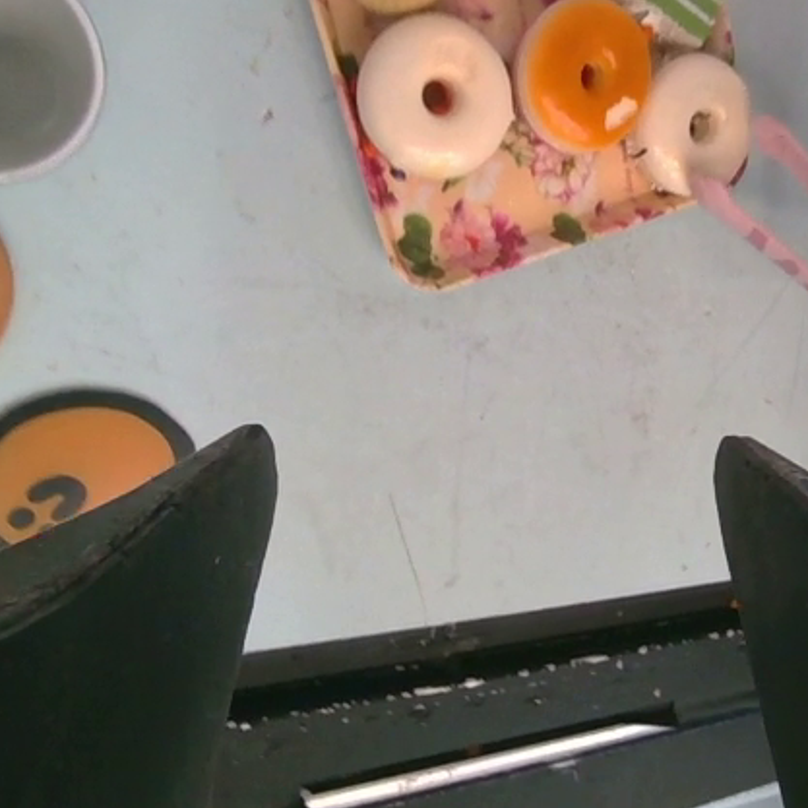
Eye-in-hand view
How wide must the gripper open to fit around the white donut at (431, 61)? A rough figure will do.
7 cm
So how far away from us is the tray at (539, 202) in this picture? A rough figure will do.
42 cm
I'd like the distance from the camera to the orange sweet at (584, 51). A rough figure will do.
38 cm
